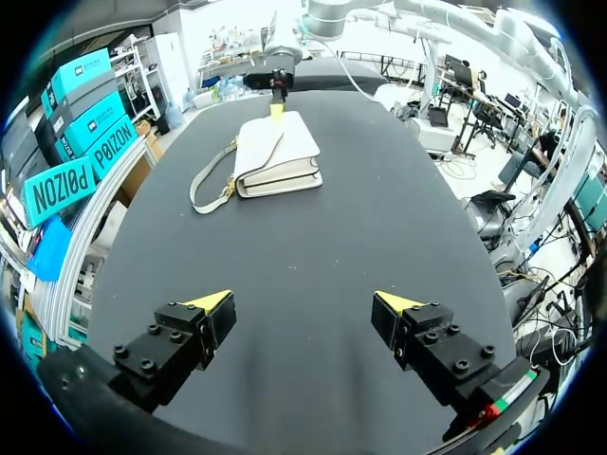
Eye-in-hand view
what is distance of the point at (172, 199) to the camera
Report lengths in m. Approximately 0.334 meters.
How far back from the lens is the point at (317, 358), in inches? It's about 6.8 inches away.
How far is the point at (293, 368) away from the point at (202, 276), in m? approx 0.161 meters
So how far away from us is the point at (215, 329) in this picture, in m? It's roughly 0.085 meters from the lens.
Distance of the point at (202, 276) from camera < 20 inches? yes
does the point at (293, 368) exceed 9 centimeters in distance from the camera yes
